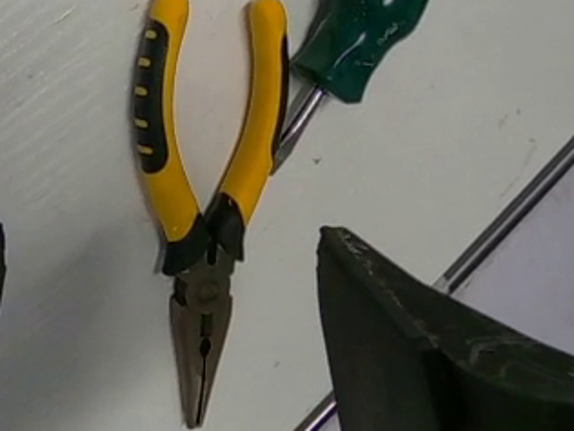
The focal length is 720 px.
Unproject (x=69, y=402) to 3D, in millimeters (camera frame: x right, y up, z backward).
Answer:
(-78, -67, -253)

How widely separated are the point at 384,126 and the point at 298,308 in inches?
3.35

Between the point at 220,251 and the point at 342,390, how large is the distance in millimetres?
136

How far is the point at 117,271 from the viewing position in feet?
0.819

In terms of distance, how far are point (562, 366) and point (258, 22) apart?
0.187 m

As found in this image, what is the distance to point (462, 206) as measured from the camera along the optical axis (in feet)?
1.166

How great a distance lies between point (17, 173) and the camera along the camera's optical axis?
0.217 metres

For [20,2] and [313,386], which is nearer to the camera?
[20,2]

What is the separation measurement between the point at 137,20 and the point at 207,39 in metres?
0.028

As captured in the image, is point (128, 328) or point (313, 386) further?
point (313, 386)

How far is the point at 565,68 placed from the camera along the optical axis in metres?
0.376

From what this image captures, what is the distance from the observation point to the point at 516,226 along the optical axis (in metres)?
0.382

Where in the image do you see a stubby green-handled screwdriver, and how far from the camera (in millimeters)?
[364,19], 252 millimeters

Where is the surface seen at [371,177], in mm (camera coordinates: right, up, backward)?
(35, 17, -314)

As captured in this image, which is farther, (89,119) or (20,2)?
(89,119)

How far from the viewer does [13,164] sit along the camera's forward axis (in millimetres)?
215

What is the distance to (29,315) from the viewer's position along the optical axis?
23.4 centimetres

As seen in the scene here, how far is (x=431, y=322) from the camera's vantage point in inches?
3.78
